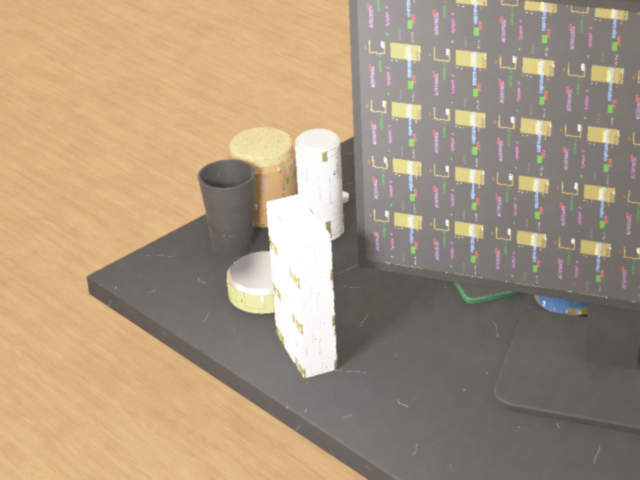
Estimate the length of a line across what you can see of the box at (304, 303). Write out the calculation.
Actual size ≈ 19.5 cm
Opposite edges: (296, 195), (310, 376)
Apparent size = √((310 - 296)² + (376 - 195)²) = 182 px
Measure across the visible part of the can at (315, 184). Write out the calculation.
Actual size ≈ 5.2 cm
Opposite edges: (298, 186), (341, 183)
Apparent size = √((341 - 298)² + (186 - 183)²) = 43 px
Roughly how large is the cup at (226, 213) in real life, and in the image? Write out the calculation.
Actual size ≈ 11.7 cm
Opposite edges: (226, 159), (226, 256)
Apparent size = 256 - 159 = 97 px
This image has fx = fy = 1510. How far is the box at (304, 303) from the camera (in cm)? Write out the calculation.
Depth = focal length · actual size / apparent size = 1510 · 19.5 / 182 = 161.8 cm
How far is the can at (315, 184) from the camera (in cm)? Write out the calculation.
Depth = focal length · actual size / apparent size = 1510 · 5.2 / 43 = 182.6 cm
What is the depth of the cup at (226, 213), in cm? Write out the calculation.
Depth = focal length · actual size / apparent size = 1510 · 11.7 / 97 = 182.1 cm
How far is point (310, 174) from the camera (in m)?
1.783
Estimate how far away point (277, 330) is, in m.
1.684
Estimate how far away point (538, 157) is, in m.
1.481
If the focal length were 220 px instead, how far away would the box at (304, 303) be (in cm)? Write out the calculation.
Depth = focal length · actual size / apparent size = 220 · 19.5 / 182 = 23.6 cm
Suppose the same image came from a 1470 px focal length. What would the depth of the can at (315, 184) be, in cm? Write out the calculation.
Depth = focal length · actual size / apparent size = 1470 · 5.2 / 43 = 177.8 cm
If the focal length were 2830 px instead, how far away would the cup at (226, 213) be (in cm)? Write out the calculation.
Depth = focal length · actual size / apparent size = 2830 · 11.7 / 97 = 341.4 cm
